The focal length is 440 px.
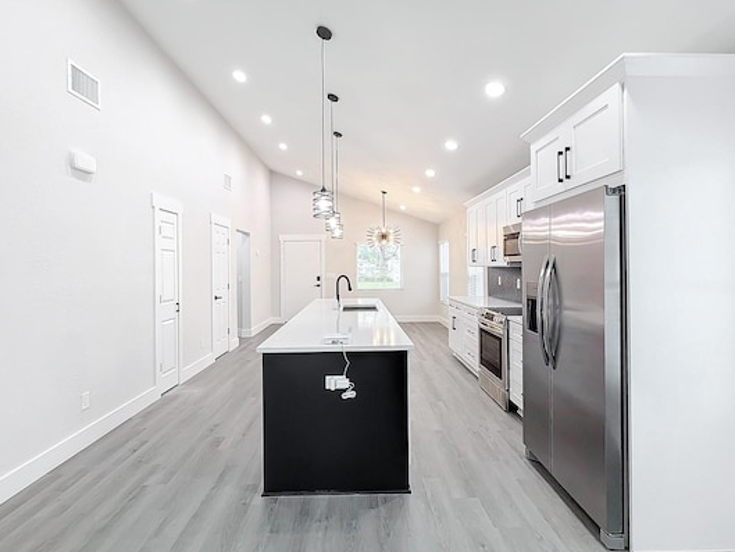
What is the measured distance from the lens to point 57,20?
3141 mm

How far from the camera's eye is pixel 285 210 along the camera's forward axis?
34.2 ft

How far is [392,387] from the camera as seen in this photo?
2721 millimetres

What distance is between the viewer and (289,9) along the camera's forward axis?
3.42m

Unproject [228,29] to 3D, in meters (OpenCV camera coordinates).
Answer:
(-1.28, -2.26, 4.05)

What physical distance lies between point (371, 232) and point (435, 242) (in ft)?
5.25

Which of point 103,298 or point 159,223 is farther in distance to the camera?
point 159,223

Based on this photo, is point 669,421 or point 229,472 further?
point 229,472

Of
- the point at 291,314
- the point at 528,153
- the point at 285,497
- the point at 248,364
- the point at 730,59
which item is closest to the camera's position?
the point at 730,59

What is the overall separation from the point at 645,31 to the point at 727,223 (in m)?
1.08

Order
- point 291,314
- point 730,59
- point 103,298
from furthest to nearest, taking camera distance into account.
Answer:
point 291,314
point 103,298
point 730,59

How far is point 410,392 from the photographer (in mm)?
4820

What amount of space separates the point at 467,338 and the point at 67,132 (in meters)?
4.60

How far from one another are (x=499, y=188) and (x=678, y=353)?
3.21 metres

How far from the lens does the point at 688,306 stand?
2083mm

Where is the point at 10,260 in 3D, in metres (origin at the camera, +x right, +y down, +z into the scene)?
(-2.18, -0.09, 2.70)

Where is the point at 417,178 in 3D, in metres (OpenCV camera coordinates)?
(0.79, -1.53, 6.93)

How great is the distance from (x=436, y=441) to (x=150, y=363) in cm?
297

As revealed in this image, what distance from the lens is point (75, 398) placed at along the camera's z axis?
3305mm

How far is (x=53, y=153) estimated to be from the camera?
3.09 m

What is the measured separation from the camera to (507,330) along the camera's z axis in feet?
13.2

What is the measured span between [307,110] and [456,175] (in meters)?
2.17

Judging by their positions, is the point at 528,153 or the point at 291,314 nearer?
the point at 528,153
